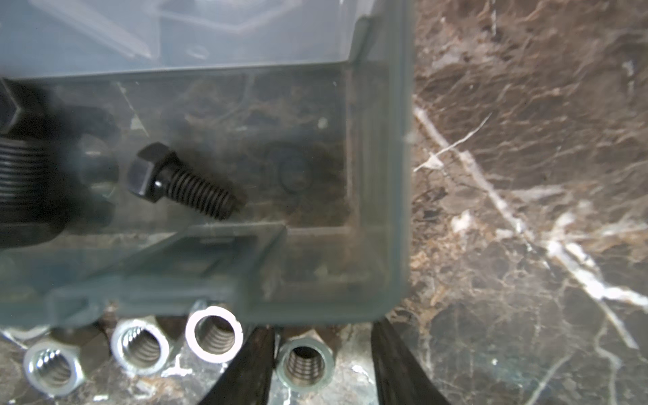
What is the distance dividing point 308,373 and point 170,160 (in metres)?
0.09

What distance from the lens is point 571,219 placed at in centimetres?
9.3

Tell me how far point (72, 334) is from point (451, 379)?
167mm

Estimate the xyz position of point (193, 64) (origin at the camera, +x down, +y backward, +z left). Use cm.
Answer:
(-4.7, -8.3, 4.8)

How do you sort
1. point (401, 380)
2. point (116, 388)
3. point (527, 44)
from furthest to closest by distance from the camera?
point (116, 388)
point (527, 44)
point (401, 380)

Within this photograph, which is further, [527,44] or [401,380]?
[527,44]

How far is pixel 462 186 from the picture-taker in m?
0.09

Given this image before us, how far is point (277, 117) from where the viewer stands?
88mm

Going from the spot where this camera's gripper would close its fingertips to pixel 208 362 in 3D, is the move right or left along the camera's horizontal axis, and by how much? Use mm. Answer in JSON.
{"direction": "left", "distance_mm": 53}

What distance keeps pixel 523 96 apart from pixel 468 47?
0.03 meters

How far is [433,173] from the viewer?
0.301 feet

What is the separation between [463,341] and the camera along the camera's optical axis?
0.10 meters

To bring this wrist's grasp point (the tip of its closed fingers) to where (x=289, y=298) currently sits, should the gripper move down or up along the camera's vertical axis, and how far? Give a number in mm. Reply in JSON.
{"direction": "up", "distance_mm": 30}

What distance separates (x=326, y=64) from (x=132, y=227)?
10.0 centimetres

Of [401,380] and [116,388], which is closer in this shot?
[401,380]

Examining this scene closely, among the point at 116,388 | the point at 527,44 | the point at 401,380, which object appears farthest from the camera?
the point at 116,388

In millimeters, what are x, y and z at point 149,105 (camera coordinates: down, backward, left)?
(-35, -88, 68)

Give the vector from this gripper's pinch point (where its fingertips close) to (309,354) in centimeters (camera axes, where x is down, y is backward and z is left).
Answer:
(1.0, -0.2, 0.5)

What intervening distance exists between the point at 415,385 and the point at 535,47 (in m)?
0.12

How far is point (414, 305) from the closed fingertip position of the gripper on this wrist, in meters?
0.04

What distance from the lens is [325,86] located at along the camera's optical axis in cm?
8.6

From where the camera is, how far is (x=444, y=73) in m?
0.09

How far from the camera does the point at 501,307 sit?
9.9 cm

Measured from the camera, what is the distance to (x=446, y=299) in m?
0.10

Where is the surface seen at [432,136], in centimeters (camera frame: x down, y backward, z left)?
(-2.4, -9.0, -4.2)

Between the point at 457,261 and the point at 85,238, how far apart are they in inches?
6.21
